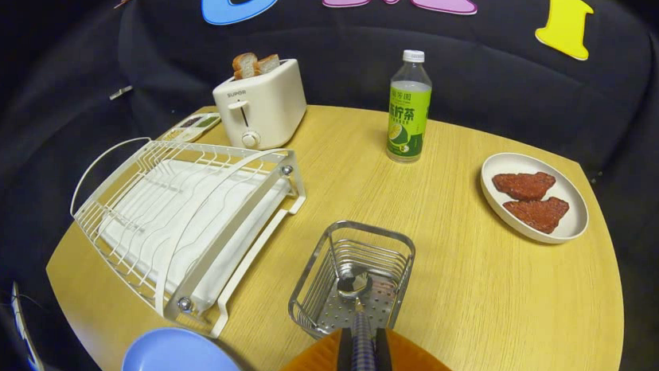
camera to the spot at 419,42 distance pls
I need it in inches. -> I'd estimate 19.7in.
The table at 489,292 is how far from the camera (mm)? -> Approximately 221mm.
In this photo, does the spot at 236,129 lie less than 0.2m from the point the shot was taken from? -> no
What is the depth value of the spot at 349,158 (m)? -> Roughly 0.454m.
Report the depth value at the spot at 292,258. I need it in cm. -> 29.8cm.
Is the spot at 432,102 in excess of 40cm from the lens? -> yes
